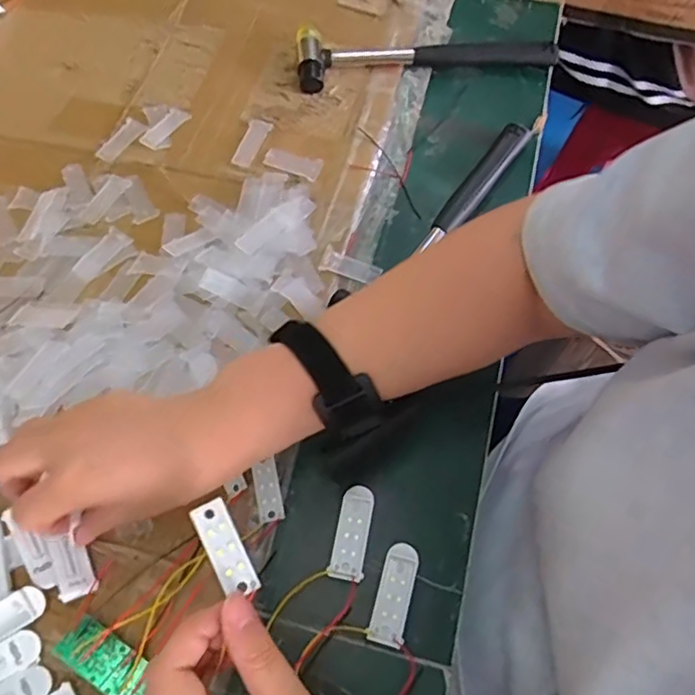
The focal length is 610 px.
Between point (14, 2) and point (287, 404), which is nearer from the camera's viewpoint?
point (287, 404)

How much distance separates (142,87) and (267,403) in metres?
0.381

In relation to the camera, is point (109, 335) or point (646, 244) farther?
point (109, 335)

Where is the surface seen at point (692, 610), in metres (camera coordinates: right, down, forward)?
(0.121, 0.092, 0.215)

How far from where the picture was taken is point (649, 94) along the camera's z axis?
820 millimetres

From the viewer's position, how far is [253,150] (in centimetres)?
52.2

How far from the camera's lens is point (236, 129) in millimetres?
534

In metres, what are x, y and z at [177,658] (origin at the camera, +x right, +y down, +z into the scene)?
(-0.073, 0.134, 0.265)

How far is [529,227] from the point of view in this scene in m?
0.345

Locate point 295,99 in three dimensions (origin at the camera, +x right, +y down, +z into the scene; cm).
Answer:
(-4.7, -22.3, 54.9)

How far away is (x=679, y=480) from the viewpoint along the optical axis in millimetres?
234

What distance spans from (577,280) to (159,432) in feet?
0.756

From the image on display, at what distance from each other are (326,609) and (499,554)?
0.395 ft

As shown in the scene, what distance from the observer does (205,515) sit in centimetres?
29.3

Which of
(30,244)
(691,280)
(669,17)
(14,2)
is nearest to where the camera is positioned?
(691,280)

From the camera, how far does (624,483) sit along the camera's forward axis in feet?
0.841

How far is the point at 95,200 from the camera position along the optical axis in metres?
0.505

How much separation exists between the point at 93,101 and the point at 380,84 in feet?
0.871

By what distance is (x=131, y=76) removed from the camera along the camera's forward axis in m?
0.572

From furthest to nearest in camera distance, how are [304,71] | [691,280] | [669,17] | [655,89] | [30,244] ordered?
[655,89], [669,17], [304,71], [30,244], [691,280]

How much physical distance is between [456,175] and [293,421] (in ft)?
0.952

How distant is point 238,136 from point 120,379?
23.9cm

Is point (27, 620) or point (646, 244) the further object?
point (27, 620)
